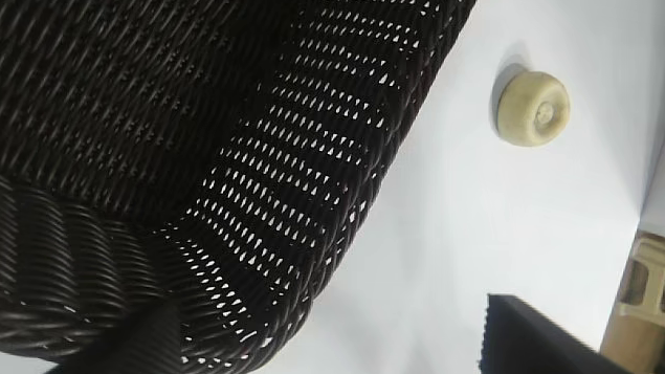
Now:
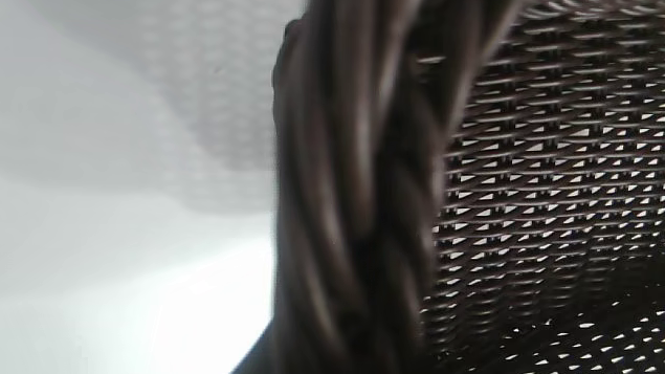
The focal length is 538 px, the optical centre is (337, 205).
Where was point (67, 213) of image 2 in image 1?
out of view
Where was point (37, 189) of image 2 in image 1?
out of view
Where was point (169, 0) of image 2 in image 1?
out of view
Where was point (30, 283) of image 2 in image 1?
out of view
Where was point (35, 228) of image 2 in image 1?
out of view
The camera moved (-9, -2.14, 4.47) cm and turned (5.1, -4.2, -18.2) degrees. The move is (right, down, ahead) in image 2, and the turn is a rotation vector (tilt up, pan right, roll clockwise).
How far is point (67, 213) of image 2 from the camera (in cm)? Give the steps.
In image 1: out of view, so can't triangulate
Depth ≈ 21.5 cm
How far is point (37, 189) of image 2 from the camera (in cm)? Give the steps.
In image 1: out of view, so can't triangulate
Depth ≈ 20.6 cm
